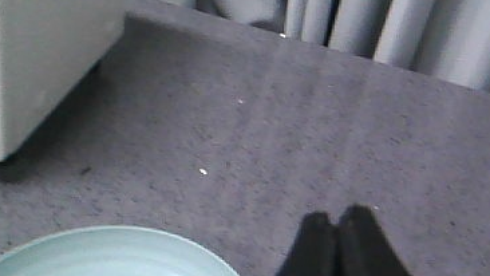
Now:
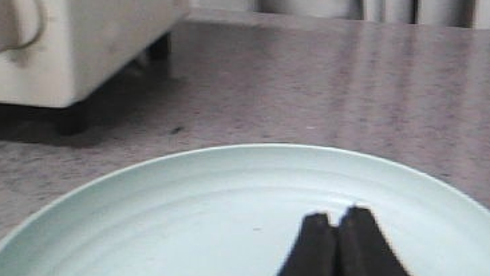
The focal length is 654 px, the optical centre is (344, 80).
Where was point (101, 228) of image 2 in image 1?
out of view
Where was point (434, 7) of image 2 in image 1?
[345, 31]
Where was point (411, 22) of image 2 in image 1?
[324, 42]
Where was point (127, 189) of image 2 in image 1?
[28, 258]
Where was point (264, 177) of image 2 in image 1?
[129, 251]
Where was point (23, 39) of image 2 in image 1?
out of view
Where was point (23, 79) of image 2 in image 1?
out of view
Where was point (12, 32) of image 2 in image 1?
out of view
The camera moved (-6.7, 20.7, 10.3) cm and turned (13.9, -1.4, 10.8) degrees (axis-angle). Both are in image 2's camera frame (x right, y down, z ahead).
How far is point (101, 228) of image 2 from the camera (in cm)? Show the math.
Same point in image 1: out of view, so can't triangulate
Estimated depth ≈ 28.1 cm
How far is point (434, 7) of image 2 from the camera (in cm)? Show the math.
Same point in image 1: (345, 31)
Lens distortion: small
Corrected for the turn = (345, 31) rotated by (-13.9, 1.4, -10.8) degrees = (367, 189)
Shift in y = 189 − 7 = 182 px
Pixels from centre = 189 − 80 = 109 px
Depth = (focal length × move down − pixels from centre × move ahead) / shift = (654 × 20.7 − 109 × 10.3) / 182 = (13537.8 − 1122.7) / 182 = 12415.1 / 182 = 68.2 cm
